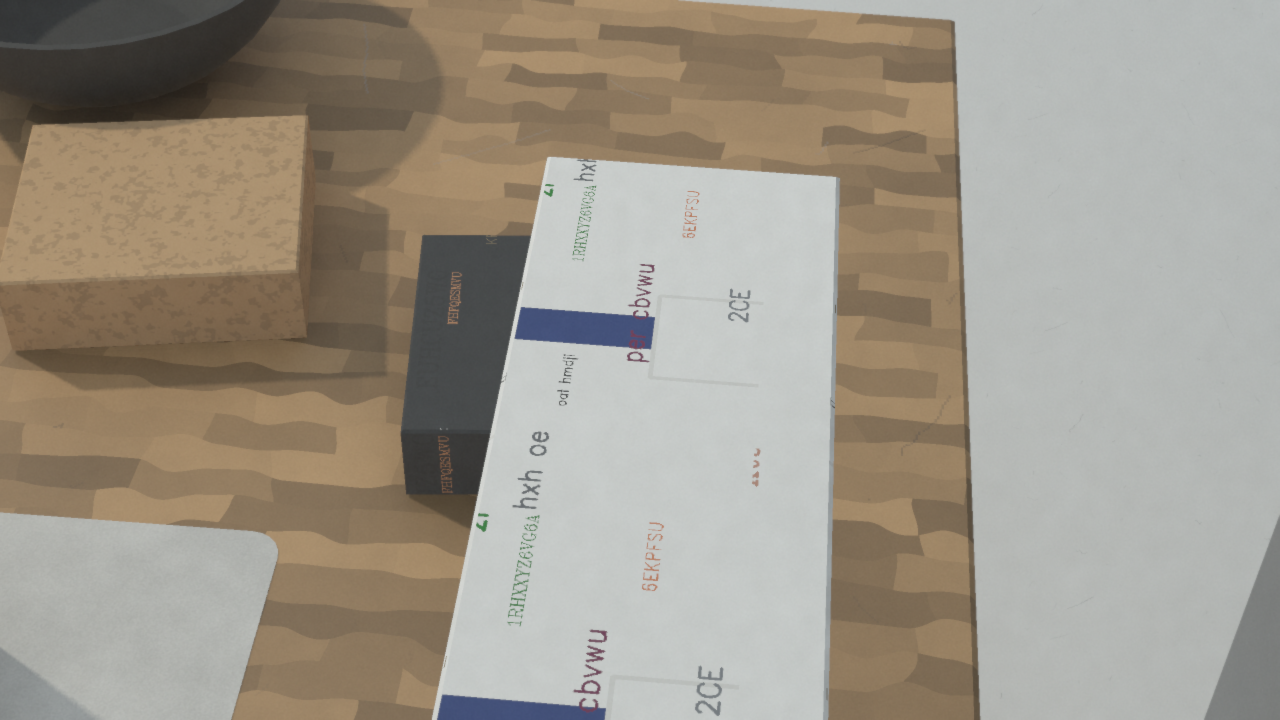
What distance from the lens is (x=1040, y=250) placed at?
191.9cm

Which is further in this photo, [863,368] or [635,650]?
[863,368]

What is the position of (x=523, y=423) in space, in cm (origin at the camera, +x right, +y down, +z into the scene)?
(-1.9, 1.1, 31.9)

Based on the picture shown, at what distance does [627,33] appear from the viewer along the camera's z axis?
74.9cm

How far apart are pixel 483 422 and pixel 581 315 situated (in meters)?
0.22

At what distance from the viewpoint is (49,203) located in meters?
0.62

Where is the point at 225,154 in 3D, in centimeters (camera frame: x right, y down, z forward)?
(-13.8, -6.9, 63.9)

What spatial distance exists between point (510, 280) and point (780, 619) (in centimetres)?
32.1

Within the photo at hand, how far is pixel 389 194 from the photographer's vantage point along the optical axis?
2.205ft

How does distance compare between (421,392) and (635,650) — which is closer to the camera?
(635,650)

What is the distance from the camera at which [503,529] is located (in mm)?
302

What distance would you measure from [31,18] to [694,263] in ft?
1.55

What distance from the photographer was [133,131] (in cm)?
64.8

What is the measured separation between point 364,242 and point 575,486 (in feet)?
1.18

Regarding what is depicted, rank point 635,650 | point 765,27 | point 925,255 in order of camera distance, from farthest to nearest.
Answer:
point 765,27 > point 925,255 > point 635,650

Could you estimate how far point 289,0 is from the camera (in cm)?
76.1

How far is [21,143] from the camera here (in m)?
0.69

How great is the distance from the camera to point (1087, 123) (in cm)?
207.8

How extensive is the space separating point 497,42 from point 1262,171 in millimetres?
1467

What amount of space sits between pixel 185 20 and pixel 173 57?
0.09 meters

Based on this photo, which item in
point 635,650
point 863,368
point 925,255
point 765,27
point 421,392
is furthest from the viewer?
point 765,27

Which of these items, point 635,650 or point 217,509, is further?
point 217,509

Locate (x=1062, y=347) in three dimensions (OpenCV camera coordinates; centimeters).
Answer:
(40.1, -1.2, 181.5)
